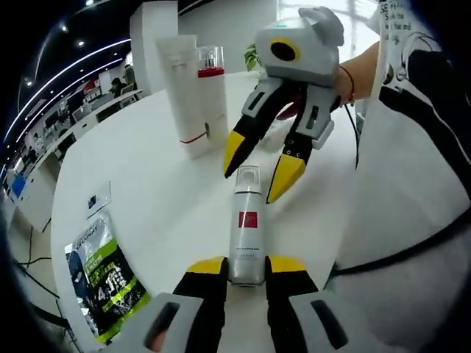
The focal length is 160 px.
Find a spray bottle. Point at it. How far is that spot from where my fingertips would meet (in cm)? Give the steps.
Where the fingertips would meet: at (239, 246), depth ≈ 12.4 cm
Spray bottle: at (246, 229), depth ≈ 11.4 cm
Forward = object depth - fingertip depth = 11.4 - 12.4 = -1.0 cm
Right of the fingertips ≈ 0.6 cm
Down from the fingertips ≈ -1.8 cm
Total distance = √(forward² + right² + down²) = √((-1.0)² + 0.6² + (-1.8)²) = 2.1 cm
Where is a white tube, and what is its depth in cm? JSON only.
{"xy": [180, 92], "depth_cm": 15.4}
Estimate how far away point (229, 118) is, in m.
0.341
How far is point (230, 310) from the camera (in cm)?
9.6
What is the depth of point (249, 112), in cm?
15.2
